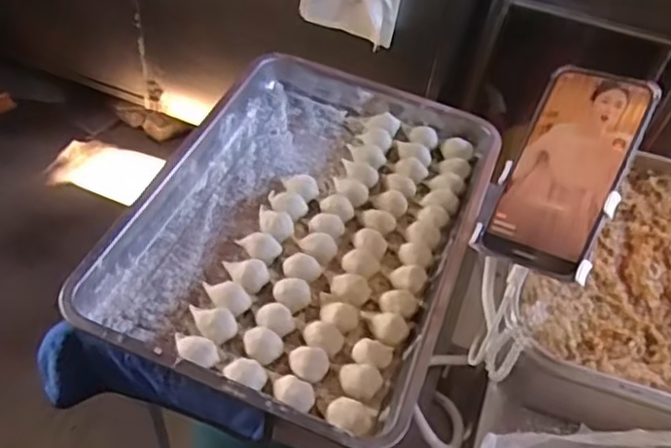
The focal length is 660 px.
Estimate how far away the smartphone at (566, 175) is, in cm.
49.7
